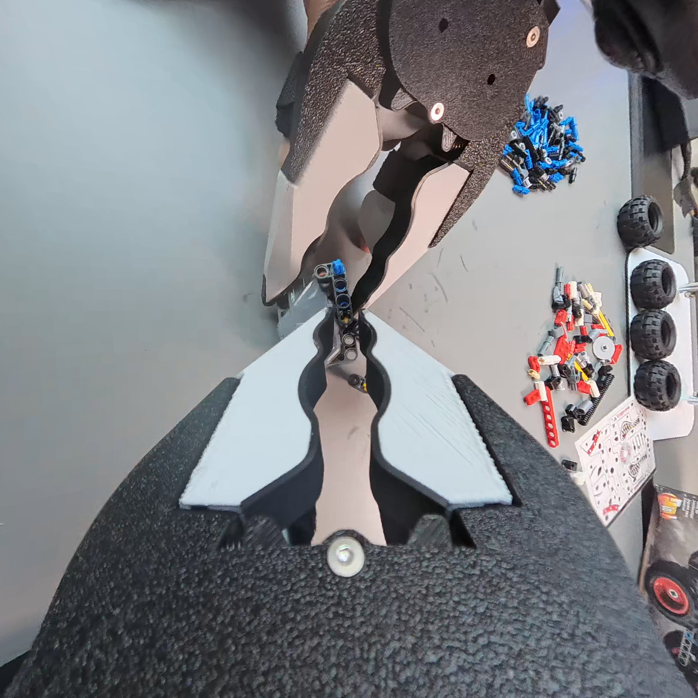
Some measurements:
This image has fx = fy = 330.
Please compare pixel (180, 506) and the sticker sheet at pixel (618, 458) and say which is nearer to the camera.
pixel (180, 506)

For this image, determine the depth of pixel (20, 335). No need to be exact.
137 millimetres

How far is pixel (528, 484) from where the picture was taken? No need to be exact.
67 millimetres

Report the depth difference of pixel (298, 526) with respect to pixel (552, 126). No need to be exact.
-120 millimetres

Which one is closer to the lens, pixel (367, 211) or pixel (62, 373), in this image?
pixel (62, 373)

